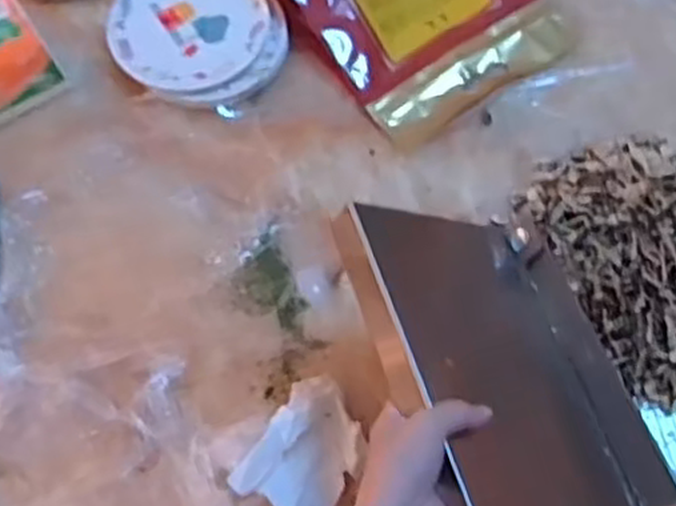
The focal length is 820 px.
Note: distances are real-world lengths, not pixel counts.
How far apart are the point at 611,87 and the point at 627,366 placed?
1.000ft

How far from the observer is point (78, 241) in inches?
32.17

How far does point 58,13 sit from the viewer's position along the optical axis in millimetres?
941

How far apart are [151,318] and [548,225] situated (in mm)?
376

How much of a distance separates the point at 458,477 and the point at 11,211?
53.5cm

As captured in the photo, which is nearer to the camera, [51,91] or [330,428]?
[330,428]

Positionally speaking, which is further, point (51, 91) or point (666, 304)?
point (51, 91)

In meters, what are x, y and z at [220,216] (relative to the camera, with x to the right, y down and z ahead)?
(-0.110, -0.033, 0.819)

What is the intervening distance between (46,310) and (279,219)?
0.227 meters

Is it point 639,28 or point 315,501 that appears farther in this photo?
point 639,28

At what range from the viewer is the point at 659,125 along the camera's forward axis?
83.2 cm

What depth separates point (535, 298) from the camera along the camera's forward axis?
0.653m

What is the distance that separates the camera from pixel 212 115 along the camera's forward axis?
86.2 centimetres

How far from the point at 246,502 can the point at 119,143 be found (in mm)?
389

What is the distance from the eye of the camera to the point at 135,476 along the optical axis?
714 millimetres

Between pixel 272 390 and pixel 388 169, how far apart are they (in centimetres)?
24.8

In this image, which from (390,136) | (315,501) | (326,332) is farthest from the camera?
(390,136)

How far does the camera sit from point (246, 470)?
2.183ft

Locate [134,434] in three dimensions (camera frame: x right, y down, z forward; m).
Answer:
(-0.176, 0.160, 0.728)

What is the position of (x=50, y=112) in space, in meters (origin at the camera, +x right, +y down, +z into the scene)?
(-0.280, -0.135, 0.875)

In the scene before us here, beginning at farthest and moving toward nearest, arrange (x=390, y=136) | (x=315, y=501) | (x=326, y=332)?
(x=390, y=136) → (x=326, y=332) → (x=315, y=501)

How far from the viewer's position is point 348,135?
2.761 feet

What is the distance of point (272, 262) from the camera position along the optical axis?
0.790m
